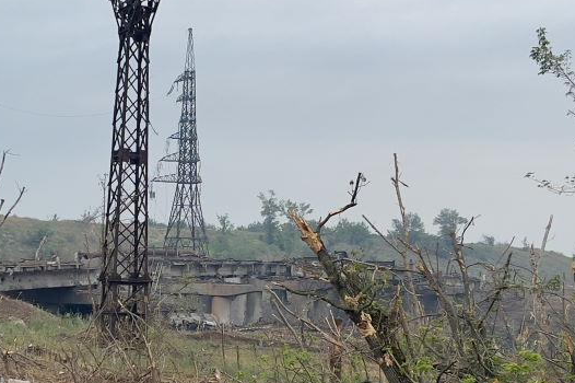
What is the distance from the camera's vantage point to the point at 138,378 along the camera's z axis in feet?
30.0

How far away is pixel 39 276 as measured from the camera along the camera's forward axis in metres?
33.4

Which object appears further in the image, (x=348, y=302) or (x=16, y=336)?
(x=16, y=336)

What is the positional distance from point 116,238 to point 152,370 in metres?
9.52

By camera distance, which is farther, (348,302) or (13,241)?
(13,241)

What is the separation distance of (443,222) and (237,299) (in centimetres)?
3432

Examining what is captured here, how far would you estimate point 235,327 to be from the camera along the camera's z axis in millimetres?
36628

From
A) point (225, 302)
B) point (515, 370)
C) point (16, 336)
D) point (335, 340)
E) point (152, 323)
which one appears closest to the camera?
point (515, 370)

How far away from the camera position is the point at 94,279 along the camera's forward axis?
122 feet

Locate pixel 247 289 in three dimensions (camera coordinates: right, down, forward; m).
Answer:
(-1.78, 4.31, 40.52)

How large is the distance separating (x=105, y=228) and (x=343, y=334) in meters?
11.4

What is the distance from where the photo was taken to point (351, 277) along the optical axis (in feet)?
22.3

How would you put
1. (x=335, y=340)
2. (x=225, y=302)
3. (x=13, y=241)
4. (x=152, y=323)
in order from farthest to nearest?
(x=13, y=241)
(x=225, y=302)
(x=152, y=323)
(x=335, y=340)

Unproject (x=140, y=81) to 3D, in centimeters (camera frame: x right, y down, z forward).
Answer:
(-303, -226, 1876)

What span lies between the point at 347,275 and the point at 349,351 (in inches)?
33.1

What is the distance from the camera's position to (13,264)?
109ft

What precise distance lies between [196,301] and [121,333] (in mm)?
25646

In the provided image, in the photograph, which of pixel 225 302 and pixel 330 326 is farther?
pixel 225 302

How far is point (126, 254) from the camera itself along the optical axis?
1881 centimetres

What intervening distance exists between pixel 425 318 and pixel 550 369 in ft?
8.68

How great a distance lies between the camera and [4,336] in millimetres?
17961

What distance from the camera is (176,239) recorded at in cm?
5092

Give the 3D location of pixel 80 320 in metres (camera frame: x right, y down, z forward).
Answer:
(-6.10, 3.79, 26.67)
